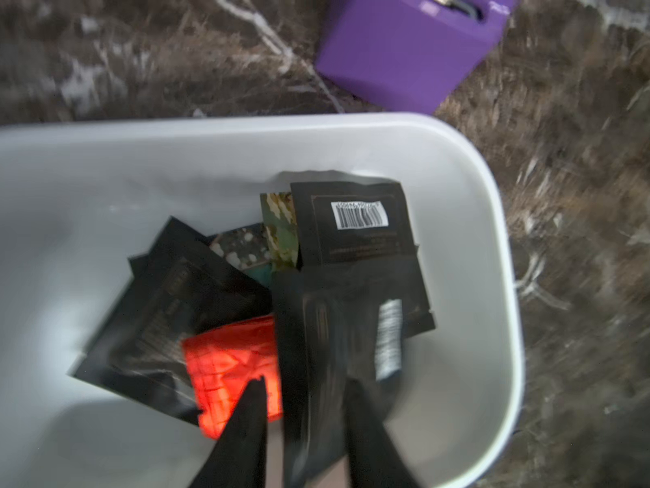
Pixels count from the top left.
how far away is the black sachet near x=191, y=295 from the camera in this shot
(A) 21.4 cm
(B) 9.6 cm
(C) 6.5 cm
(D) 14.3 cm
D
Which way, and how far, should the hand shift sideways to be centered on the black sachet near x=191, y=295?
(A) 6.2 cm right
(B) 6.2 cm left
B
